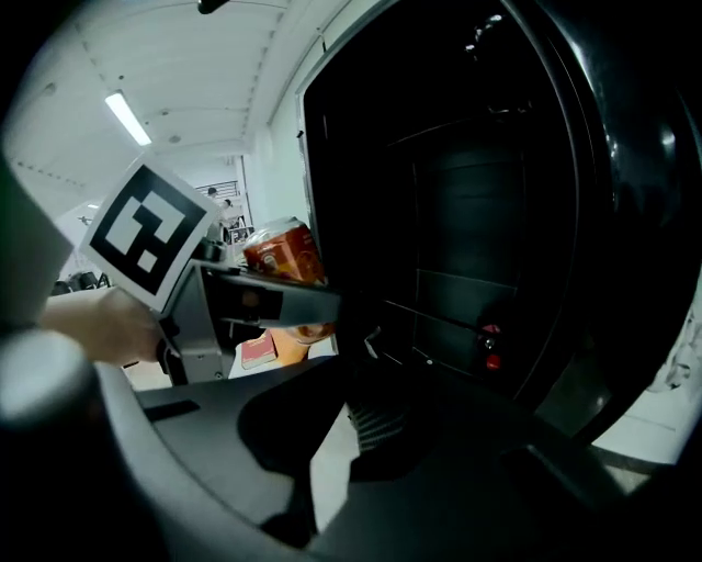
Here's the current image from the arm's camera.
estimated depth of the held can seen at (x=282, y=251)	0.120 metres
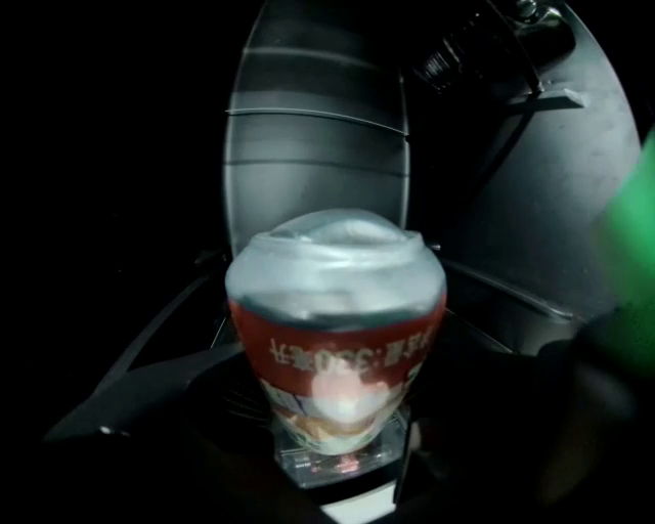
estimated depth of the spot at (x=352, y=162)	0.202 metres
